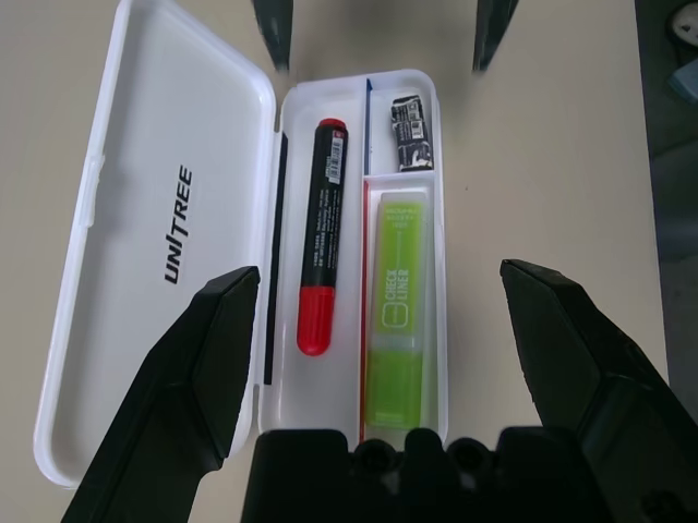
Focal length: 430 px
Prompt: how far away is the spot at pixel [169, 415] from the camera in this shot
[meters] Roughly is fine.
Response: 0.08 m

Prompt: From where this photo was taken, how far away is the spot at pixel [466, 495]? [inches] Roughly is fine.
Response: 2 in

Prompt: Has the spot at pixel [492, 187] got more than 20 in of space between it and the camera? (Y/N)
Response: N

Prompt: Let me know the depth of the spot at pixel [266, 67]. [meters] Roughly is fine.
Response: 0.27 m

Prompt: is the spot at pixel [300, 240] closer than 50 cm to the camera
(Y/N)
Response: Y

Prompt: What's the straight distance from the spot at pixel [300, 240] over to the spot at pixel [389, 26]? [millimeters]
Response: 146 mm

